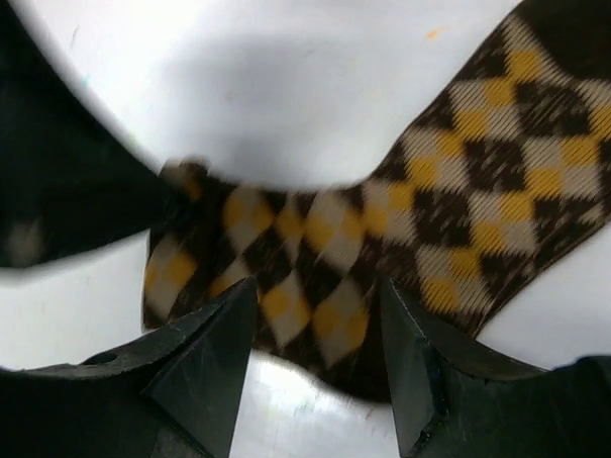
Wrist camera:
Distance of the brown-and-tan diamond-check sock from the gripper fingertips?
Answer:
About 10.0 cm.
